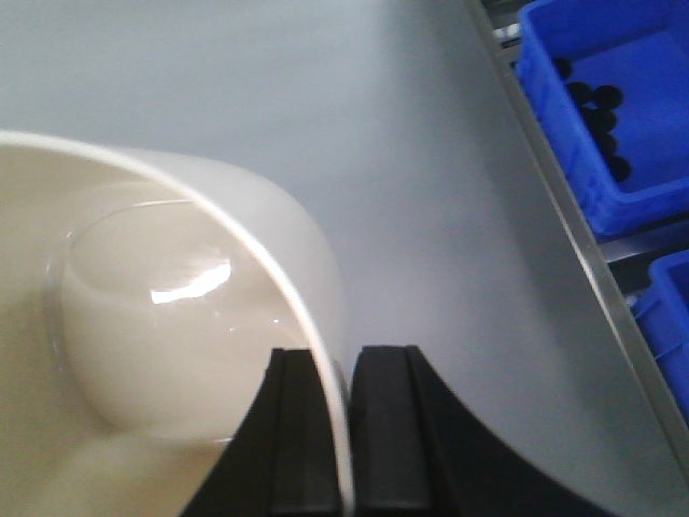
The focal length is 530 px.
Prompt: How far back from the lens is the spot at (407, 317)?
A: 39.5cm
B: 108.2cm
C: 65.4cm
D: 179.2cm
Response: B

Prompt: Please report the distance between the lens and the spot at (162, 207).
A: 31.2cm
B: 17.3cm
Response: B

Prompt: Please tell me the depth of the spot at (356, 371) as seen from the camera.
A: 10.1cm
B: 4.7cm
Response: A

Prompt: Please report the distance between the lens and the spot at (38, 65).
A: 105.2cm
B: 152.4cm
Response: B

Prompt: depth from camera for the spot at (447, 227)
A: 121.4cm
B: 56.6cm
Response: A

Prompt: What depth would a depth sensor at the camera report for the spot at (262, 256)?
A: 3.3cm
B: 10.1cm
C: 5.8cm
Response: B

